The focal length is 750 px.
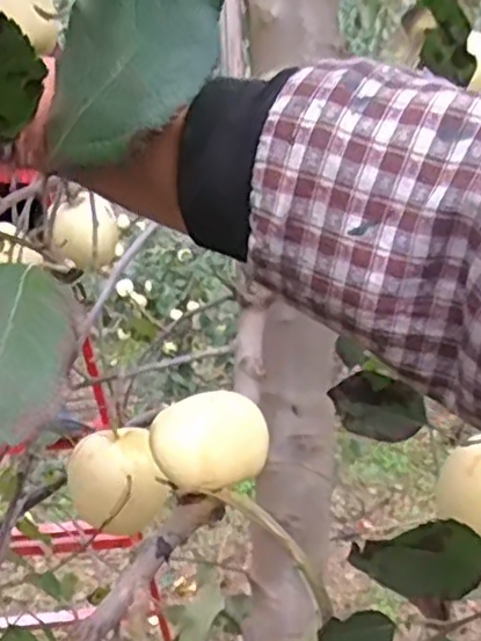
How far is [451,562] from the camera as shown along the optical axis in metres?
0.413

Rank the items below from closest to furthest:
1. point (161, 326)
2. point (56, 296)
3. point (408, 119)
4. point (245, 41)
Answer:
point (56, 296), point (408, 119), point (161, 326), point (245, 41)

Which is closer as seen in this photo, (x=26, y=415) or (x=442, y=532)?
(x=26, y=415)

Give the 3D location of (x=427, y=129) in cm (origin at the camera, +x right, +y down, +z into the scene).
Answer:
(6.3, -6.4, 27.3)

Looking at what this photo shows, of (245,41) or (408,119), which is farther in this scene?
(245,41)

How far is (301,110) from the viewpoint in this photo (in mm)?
283

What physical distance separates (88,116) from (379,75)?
0.106 metres

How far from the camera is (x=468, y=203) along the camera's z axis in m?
0.261

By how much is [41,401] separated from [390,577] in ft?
1.010

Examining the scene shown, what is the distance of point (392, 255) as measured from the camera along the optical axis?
279mm

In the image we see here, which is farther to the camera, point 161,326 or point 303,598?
point 303,598

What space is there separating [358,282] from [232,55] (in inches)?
22.44

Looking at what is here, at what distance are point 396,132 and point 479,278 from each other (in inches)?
2.28

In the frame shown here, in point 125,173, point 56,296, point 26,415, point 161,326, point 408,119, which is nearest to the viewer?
point 26,415

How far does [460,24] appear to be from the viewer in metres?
0.646

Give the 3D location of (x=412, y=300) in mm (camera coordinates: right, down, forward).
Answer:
(63, -6, 286)

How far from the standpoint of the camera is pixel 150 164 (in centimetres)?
30.4

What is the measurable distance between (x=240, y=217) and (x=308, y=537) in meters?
0.590

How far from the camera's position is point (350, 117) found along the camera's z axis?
28.0cm

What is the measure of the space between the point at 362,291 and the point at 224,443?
0.653ft

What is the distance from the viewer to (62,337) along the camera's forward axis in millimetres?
216

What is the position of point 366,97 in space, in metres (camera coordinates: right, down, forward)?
(0.044, -0.077, 0.283)

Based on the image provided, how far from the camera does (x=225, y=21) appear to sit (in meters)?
0.796
